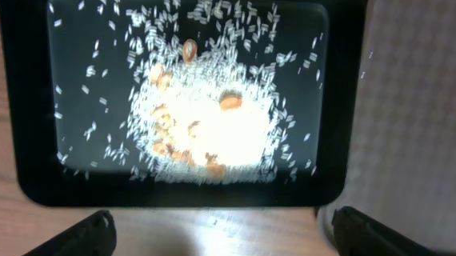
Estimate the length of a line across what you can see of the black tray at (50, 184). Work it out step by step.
Real size: about 27.2 cm
Opposite edges: (9, 96), (354, 96)
Size in the image = 354 - 9 = 345 px
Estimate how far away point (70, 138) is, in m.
0.239
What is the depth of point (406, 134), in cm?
25.9
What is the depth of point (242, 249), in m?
0.274
